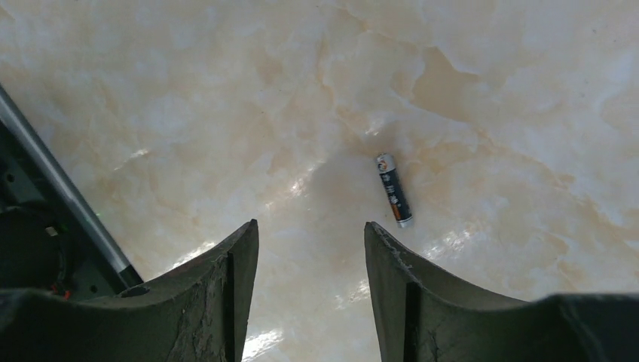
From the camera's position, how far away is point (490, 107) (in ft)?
0.549

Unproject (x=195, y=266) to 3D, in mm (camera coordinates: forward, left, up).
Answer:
(93, 35, -24)

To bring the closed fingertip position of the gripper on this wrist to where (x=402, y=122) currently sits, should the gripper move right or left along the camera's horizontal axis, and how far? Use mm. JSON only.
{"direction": "right", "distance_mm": 49}

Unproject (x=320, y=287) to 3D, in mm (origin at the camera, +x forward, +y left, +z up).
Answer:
(211, -1, -68)

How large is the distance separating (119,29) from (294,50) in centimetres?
11.6

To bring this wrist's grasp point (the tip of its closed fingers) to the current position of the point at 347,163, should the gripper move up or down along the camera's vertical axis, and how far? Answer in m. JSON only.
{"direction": "up", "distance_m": 0.032}

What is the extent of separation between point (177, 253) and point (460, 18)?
226 millimetres

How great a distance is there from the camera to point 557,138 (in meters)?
0.164

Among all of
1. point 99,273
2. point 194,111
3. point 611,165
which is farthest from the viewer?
point 99,273

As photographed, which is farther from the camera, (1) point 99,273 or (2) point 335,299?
(1) point 99,273

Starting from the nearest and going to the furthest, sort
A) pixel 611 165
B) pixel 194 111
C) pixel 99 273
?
pixel 611 165
pixel 194 111
pixel 99 273

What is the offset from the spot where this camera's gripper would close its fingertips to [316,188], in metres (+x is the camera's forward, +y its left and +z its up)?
(0.048, -0.002, 0.017)

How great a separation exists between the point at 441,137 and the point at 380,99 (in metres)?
0.039

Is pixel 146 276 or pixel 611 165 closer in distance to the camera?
pixel 611 165

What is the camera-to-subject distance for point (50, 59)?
218 mm

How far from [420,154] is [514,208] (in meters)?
0.058

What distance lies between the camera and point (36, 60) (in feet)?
0.725

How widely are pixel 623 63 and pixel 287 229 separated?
0.631 ft

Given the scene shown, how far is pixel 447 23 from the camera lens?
16.3 centimetres

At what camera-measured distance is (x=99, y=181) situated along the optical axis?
23.1 cm

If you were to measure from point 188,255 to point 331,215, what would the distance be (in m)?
0.108

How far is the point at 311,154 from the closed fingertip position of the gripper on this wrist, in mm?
58

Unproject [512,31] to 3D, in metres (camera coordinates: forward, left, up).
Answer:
(0.158, -0.094, 0.074)

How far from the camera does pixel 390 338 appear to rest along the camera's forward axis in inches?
3.86

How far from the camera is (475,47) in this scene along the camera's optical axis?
0.534 ft

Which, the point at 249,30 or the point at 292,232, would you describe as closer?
the point at 249,30

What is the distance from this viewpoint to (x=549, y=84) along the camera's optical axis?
0.159 metres
